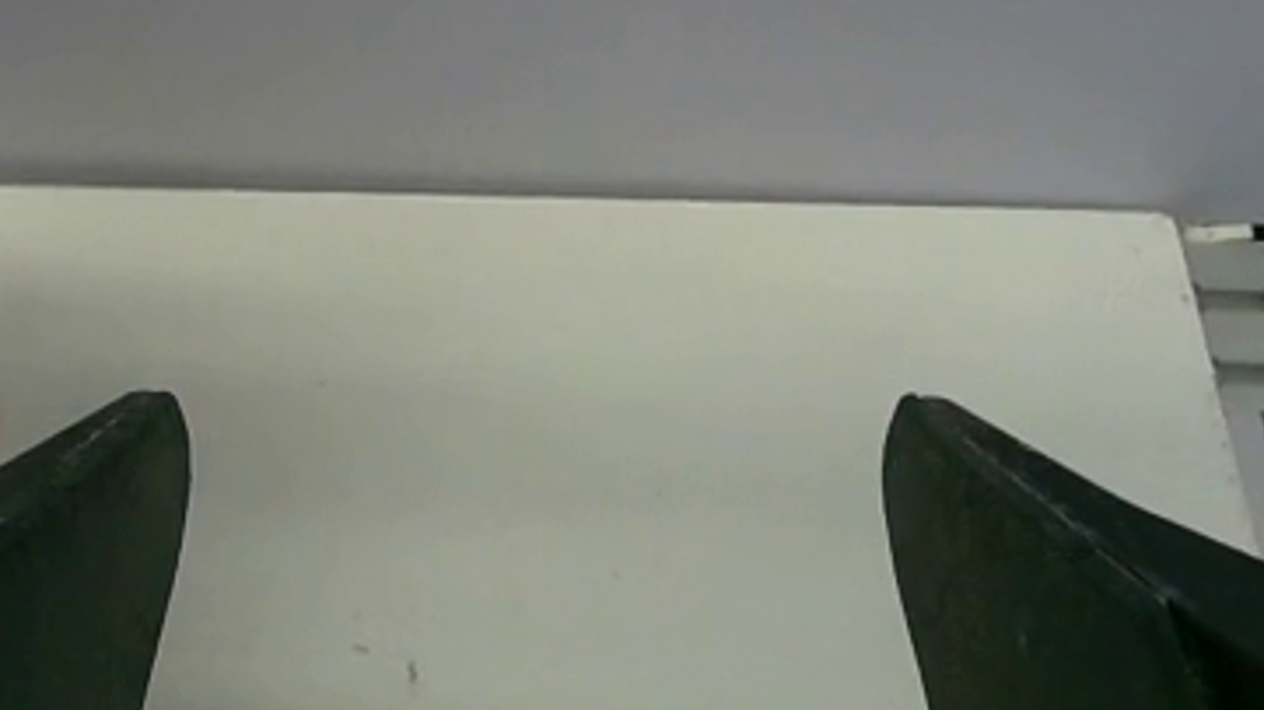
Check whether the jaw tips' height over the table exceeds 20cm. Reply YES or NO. YES.
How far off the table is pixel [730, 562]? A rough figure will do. Pixel [730, 562] is 0cm above the table.
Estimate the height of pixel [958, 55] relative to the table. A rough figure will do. Measured up from the table, pixel [958, 55] is at 8cm.
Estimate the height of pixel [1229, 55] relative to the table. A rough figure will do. Measured up from the table, pixel [1229, 55] is at 8cm.
